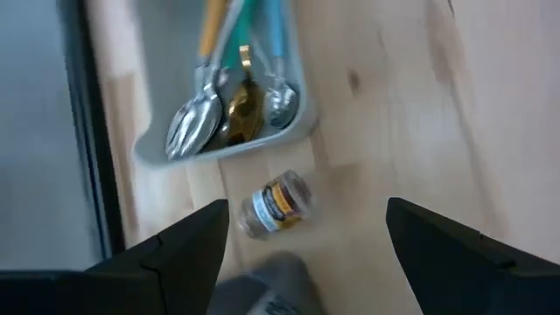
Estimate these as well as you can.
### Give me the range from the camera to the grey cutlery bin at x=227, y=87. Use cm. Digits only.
25.1

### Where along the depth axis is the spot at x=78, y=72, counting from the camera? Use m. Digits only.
0.319

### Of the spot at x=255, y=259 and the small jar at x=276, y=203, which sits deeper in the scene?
spot at x=255, y=259

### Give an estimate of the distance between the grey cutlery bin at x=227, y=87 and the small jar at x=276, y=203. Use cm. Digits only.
11.2

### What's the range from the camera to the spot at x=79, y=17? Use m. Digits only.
0.328

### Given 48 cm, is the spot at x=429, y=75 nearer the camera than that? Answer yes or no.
Yes

